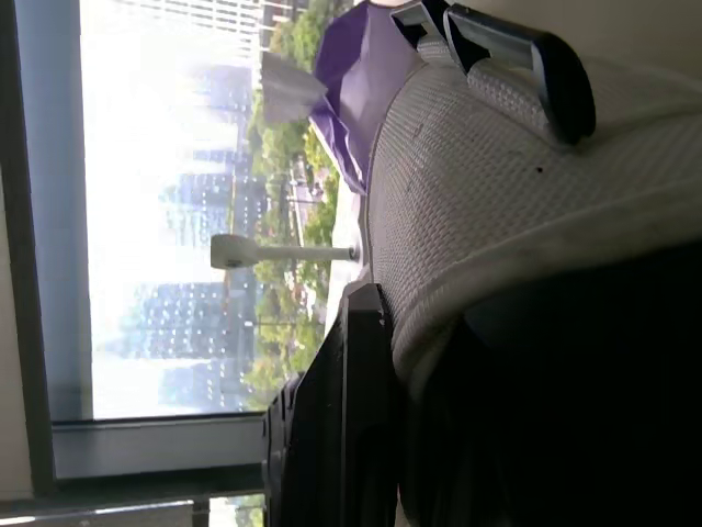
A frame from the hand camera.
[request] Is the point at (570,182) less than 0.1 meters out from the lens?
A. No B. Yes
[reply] B.
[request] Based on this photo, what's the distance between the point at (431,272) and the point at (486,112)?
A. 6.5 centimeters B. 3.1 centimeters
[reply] B.
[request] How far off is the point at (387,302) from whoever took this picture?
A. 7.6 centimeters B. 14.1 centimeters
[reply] A.
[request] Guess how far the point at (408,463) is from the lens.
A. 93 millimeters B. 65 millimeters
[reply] B.
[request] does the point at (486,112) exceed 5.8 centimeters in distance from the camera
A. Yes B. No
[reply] A.
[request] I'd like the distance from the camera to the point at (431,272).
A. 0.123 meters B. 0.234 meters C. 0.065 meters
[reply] C.
